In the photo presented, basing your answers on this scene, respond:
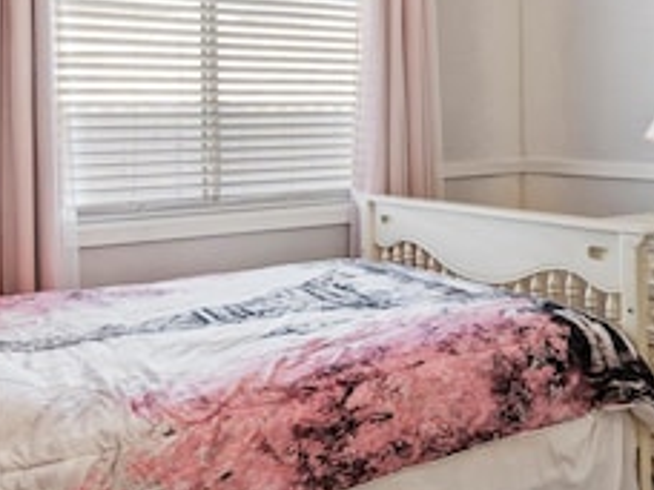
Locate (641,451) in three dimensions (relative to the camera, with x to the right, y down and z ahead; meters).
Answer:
(0.88, 0.56, 2.34)

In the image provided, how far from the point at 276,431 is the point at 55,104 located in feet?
5.34

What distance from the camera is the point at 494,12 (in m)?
3.91

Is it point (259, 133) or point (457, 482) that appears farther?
point (259, 133)

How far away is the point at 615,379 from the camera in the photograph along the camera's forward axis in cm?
219

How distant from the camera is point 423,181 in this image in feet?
11.9

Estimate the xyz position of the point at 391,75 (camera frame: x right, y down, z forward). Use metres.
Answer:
(0.28, -0.72, 3.50)

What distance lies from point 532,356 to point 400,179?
155cm

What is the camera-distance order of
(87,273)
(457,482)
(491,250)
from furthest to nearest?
(87,273)
(491,250)
(457,482)

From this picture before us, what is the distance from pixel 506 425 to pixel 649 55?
2017 mm

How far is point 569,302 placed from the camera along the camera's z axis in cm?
247

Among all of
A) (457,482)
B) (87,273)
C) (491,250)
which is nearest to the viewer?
(457,482)

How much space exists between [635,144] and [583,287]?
136 centimetres

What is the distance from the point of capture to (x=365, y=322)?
222cm

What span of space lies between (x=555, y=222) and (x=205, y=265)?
4.94ft

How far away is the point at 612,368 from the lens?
219 cm

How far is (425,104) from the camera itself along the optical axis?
3.60m

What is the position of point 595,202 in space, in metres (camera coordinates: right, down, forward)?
(1.24, -0.20, 3.75)

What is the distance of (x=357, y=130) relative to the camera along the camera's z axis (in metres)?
3.56

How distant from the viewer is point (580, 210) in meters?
3.83

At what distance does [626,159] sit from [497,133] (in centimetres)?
68

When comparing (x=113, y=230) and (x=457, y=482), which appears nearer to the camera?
(x=457, y=482)
